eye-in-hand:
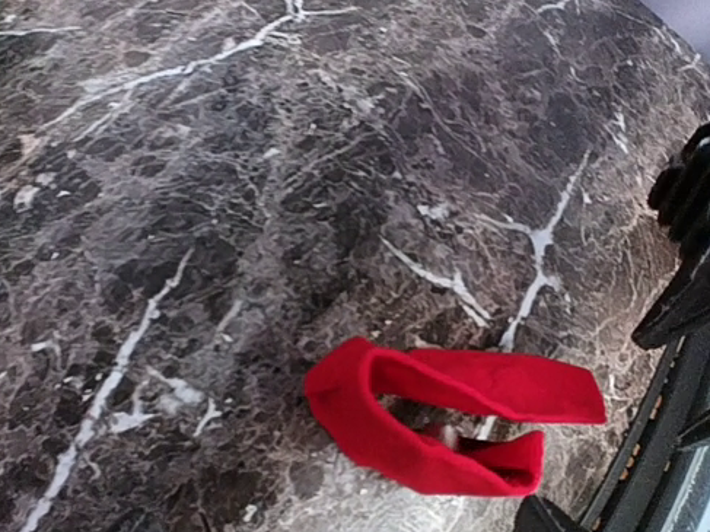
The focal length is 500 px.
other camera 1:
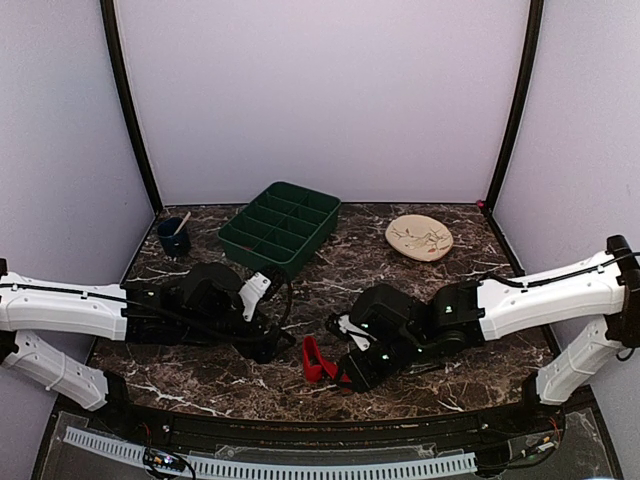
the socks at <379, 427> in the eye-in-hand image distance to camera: 147 millimetres.
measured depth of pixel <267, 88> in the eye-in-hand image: 283 millimetres.
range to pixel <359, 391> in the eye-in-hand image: 145 millimetres.
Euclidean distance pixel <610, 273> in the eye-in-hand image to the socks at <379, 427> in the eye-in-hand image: 215 millimetres.
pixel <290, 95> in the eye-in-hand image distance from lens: 284 millimetres.
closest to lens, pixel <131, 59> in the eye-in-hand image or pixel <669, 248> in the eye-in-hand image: Pixel <131, 59> in the eye-in-hand image.
